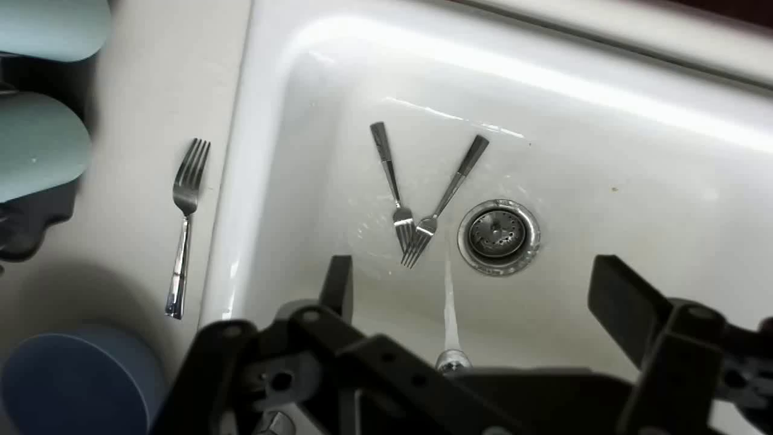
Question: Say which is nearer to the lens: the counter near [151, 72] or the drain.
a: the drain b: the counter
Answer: b

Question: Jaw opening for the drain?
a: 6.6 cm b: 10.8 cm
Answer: b

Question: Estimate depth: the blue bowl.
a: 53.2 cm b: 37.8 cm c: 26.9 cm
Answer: a

